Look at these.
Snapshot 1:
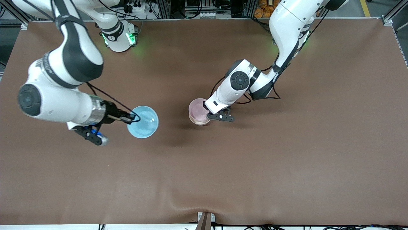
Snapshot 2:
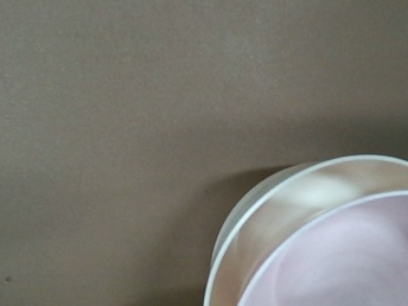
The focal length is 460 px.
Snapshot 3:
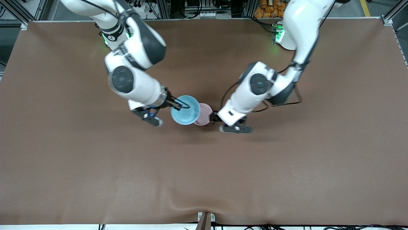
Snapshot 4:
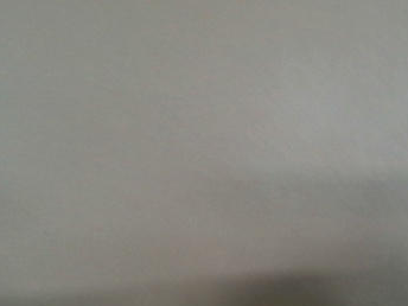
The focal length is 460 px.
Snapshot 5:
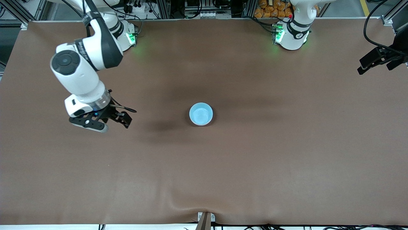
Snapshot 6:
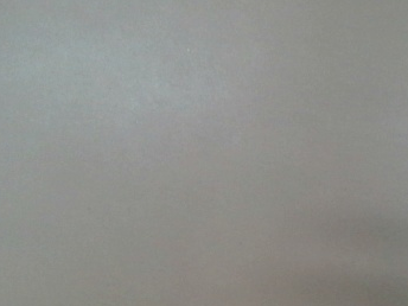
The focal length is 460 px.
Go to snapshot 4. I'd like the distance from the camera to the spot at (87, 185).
288mm.
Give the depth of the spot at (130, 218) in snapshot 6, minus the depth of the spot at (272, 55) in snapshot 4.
349mm.
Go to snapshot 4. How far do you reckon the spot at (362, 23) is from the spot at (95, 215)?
218mm.
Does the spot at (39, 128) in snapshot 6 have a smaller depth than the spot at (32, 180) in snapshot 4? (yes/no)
No.
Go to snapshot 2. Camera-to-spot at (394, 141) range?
217mm.
